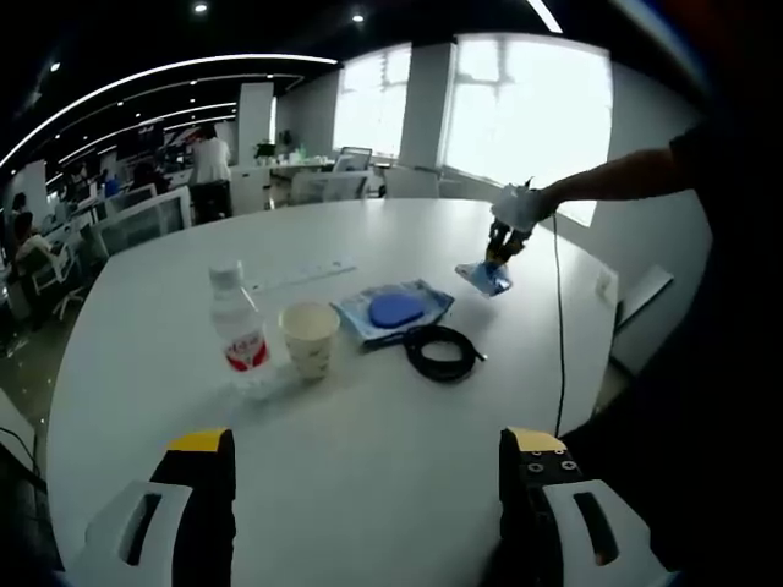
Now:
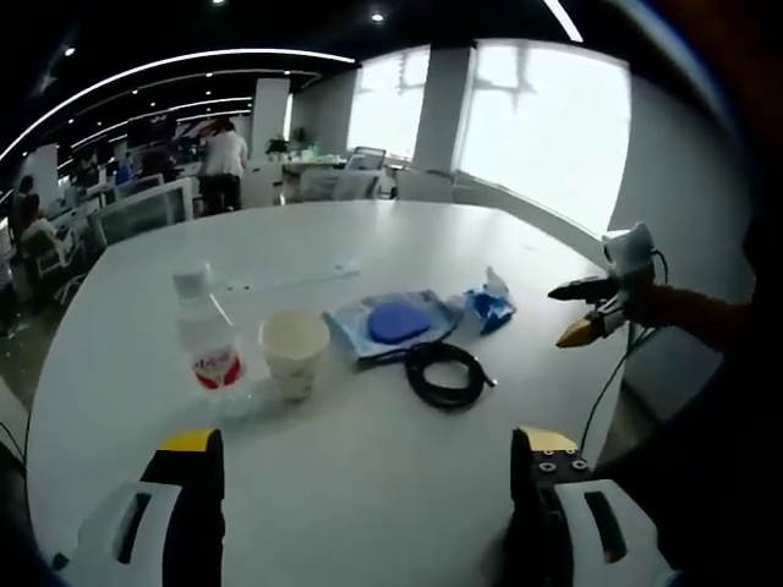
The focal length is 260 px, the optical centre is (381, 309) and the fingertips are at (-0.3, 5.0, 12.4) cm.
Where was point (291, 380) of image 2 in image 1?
[309, 360]
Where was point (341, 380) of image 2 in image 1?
[351, 361]
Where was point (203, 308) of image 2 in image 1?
[235, 300]
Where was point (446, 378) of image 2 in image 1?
[441, 354]
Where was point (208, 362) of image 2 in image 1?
[240, 345]
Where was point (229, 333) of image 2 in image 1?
[257, 320]
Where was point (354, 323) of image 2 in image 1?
[356, 311]
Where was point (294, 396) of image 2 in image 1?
[311, 376]
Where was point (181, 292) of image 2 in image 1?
[217, 286]
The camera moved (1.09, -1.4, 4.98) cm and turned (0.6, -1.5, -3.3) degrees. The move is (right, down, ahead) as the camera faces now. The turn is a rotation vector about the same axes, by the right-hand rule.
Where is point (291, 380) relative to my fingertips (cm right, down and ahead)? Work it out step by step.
In image 1: (309, 360)
Lens distortion: too large to triangulate
Depth ≈ 25.8 cm
Right of the camera ≈ -9.5 cm
Down from the camera ≈ 7.6 cm
From the fingertips = (right, down, depth) - fingertips = (-9.5, 7.6, 25.8) - (-0.3, 5.0, 12.4) = (-9.2, 2.6, 13.4) cm
Between the fingers? no
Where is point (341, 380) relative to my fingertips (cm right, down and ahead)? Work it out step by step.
In image 1: (351, 361)
Lens distortion: too large to triangulate
Depth ≈ 31.7 cm
Right of the camera ≈ -4.9 cm
Down from the camera ≈ 9.0 cm
From the fingertips = (right, down, depth) - fingertips = (-4.9, 9.0, 31.7) - (-0.3, 5.0, 12.4) = (-4.6, 4.0, 19.3) cm
Between the fingers? no
